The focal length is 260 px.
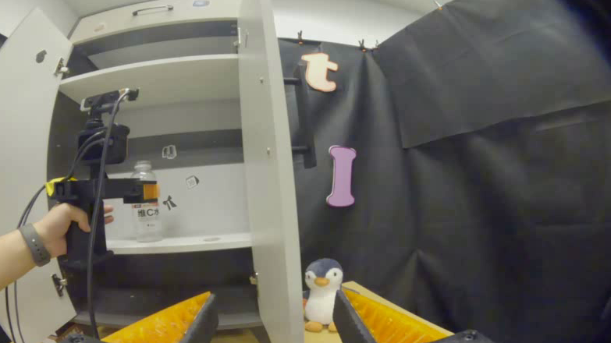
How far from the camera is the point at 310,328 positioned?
62.3 cm

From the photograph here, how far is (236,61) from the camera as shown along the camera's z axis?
521 millimetres

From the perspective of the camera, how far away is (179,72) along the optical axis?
0.508m

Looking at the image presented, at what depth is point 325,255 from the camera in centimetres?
107.7

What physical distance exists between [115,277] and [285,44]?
1.419m

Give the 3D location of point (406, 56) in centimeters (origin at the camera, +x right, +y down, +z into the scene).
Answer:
(51.9, -65.0, 104.5)

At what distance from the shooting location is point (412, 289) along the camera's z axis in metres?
1.092

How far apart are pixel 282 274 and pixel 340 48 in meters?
1.355

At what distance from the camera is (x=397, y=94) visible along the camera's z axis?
1.156 metres

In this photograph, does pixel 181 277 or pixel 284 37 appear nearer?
pixel 181 277

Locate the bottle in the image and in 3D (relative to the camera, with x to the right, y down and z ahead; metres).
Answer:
(147,210), at (-0.350, 0.094, 0.471)

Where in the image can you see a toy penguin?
[321, 292]

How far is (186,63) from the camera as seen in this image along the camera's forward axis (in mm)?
477

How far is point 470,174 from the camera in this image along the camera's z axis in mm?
849

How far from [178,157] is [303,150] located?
58.9 cm

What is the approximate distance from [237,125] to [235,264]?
522mm

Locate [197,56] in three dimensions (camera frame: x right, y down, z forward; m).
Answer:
(-0.232, -0.307, 0.476)

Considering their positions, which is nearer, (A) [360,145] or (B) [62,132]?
(B) [62,132]

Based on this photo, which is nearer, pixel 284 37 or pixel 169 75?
pixel 169 75
